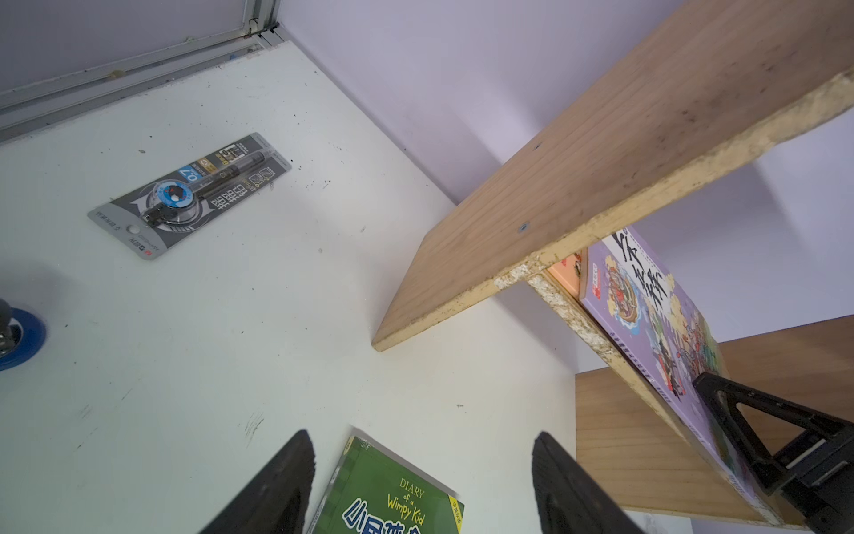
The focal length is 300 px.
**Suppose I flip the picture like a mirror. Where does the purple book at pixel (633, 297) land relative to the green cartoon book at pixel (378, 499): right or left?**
left

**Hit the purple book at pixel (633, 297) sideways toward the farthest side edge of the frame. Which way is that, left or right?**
left

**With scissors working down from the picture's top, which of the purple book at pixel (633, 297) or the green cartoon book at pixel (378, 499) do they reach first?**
the purple book

